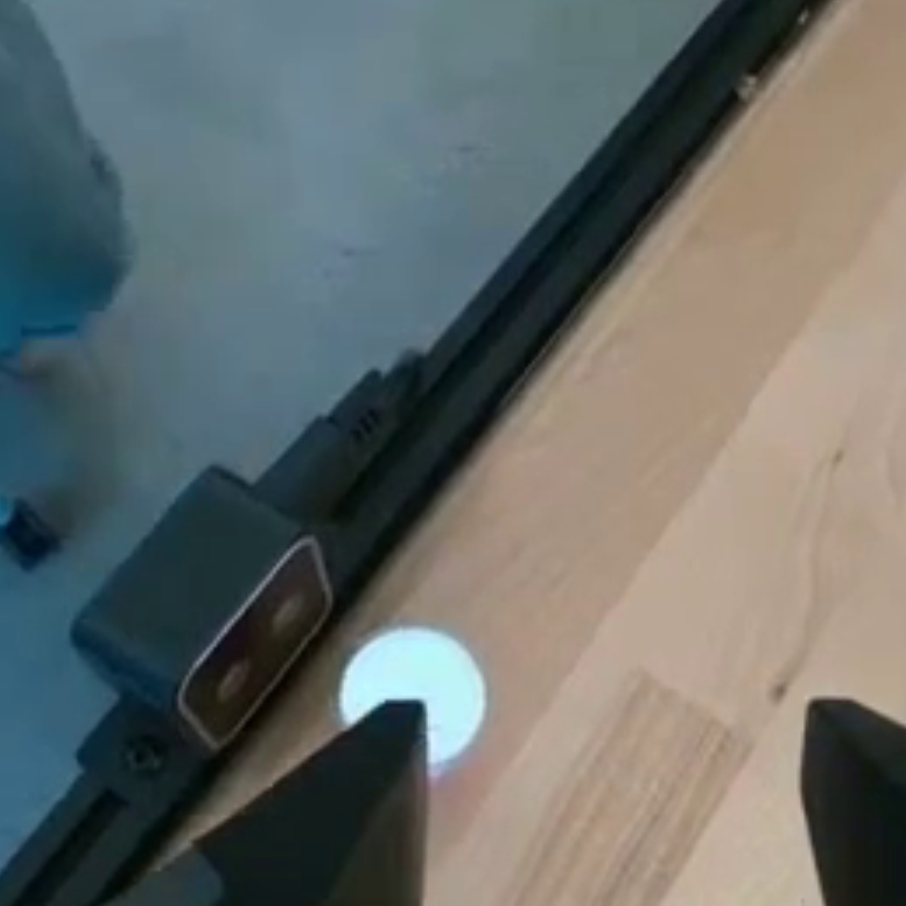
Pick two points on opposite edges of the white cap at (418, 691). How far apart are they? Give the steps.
True size ≈ 2.6 cm
Edge pixels: (354, 657), (481, 725)
Size in the image = √((481 − 354)² + (725 − 657)²) = 144 px
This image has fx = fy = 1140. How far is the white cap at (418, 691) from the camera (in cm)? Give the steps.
Distance = focal length × true size / size in the image = 1140 × 2.6 / 144 = 20.6 cm
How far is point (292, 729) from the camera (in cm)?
26.8
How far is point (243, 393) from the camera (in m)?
1.154
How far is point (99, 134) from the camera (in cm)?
124.2
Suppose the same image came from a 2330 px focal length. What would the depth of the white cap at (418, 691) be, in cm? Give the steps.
Distance = focal length × true size / size in the image = 2330 × 2.6 / 144 = 42.1 cm
